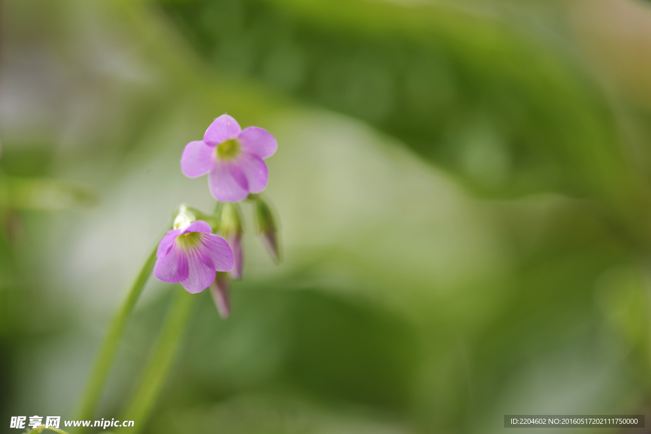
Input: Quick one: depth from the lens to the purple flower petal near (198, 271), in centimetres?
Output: Roughly 11.5 cm.
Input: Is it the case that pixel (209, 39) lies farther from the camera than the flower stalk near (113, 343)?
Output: Yes.
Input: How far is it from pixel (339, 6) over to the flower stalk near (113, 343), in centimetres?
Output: I'd say 9.6 cm.
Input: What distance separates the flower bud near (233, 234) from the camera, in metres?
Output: 0.131 m or so.
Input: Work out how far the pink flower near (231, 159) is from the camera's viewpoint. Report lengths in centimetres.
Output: It's 12.3 cm away.
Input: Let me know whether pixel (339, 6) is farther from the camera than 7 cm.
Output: Yes.
